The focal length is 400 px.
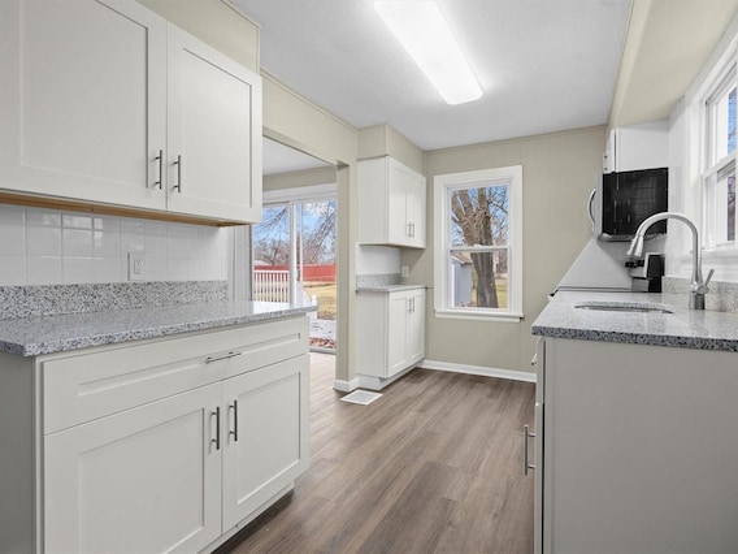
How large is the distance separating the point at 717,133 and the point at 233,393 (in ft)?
9.10

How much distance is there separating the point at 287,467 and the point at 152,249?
1205mm

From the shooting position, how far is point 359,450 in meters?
2.47

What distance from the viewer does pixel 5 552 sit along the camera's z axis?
1095mm

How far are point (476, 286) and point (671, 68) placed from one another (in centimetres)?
263

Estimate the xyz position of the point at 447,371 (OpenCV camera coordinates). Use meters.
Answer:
(0.85, 1.03, 4.38)

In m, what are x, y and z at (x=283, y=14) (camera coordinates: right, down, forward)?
(-0.45, -1.38, 2.11)

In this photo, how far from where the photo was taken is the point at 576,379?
3.58 feet

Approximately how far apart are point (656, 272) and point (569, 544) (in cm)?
221

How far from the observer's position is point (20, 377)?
103 centimetres

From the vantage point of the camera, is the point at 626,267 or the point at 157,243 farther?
the point at 626,267

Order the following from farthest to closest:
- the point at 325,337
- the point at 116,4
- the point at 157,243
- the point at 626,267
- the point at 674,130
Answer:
1. the point at 325,337
2. the point at 626,267
3. the point at 674,130
4. the point at 157,243
5. the point at 116,4

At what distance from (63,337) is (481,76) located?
9.21 feet

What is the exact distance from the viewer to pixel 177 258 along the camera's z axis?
2.02 meters

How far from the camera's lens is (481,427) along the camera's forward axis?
2.86 meters

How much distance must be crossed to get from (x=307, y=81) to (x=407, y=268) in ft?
7.84

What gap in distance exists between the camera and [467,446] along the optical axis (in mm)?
2548

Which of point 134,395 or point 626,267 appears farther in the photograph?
point 626,267

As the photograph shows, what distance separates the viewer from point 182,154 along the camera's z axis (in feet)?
5.53

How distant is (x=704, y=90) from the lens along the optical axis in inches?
85.0

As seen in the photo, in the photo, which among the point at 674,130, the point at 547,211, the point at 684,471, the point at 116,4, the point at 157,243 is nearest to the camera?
the point at 684,471

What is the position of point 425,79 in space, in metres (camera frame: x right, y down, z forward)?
(0.40, -1.38, 2.83)
